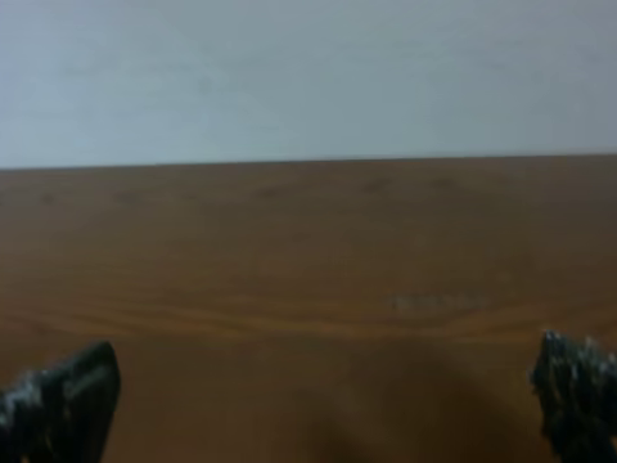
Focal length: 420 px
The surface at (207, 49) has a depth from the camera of 55 centimetres.
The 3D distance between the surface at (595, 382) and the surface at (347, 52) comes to 53 centimetres.
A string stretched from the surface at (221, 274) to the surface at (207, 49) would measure 33 centimetres.
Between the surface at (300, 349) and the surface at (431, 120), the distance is 39 centimetres.
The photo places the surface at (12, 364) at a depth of 32 centimetres.
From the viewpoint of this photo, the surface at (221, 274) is 40 centimetres away.
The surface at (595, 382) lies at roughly 7 centimetres from the camera.
